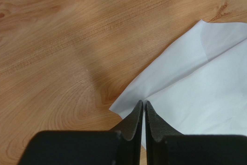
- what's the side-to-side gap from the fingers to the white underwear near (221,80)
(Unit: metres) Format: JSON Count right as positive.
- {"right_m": 0.085}
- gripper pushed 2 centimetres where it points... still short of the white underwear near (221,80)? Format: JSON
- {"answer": true}
